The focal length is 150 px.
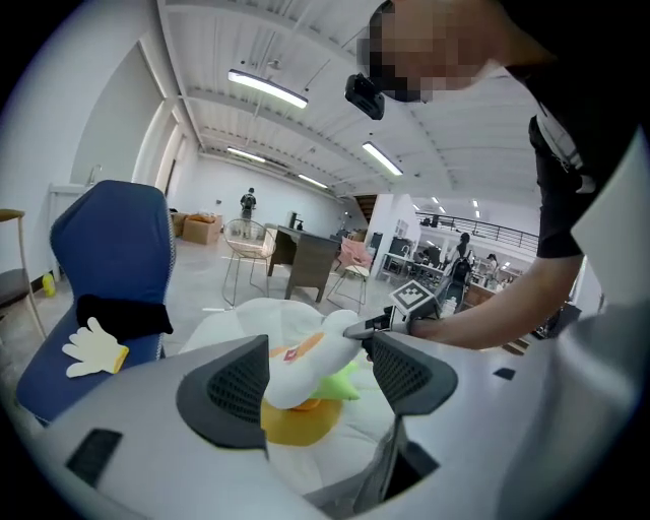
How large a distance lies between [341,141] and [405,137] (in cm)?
138.9

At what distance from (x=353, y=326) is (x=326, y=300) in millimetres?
1668

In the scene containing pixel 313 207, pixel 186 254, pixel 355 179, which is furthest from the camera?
pixel 313 207

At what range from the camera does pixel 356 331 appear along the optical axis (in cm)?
27.8

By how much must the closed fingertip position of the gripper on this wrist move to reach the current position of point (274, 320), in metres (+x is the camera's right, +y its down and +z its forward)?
(-0.248, 0.254, 0.648)

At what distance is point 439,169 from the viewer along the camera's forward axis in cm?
248.4

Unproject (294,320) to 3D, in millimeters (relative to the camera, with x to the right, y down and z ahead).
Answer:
(-145, 321, 802)

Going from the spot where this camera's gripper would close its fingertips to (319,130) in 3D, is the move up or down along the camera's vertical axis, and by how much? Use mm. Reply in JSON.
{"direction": "up", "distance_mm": 2808}

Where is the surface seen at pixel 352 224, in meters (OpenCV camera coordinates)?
(1.245, -1.422, 5.708)

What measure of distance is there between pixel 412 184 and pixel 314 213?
342.1 cm

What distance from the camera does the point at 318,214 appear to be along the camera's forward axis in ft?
18.359

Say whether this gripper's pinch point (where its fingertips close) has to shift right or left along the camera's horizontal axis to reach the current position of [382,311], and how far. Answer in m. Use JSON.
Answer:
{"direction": "right", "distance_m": 0.852}

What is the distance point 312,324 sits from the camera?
0.828 meters

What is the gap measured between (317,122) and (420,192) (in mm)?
3136

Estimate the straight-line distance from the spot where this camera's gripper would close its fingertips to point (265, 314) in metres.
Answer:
0.742

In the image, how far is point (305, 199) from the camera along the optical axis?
529.2cm

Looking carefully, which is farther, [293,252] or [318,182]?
[318,182]

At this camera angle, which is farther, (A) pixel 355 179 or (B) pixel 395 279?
(A) pixel 355 179

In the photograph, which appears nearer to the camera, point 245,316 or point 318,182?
point 245,316

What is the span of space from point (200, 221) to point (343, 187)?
4686 millimetres

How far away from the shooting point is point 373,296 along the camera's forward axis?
257.0 centimetres

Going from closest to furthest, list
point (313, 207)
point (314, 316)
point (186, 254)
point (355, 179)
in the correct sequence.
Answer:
point (314, 316) < point (186, 254) < point (355, 179) < point (313, 207)

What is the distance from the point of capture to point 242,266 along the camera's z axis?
2232mm

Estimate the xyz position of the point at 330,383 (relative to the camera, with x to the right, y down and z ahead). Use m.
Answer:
(0.032, 0.377, 0.401)

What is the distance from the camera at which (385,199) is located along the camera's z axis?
4.608m

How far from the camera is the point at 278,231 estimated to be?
6.509 feet

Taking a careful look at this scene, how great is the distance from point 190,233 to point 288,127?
2.918 m
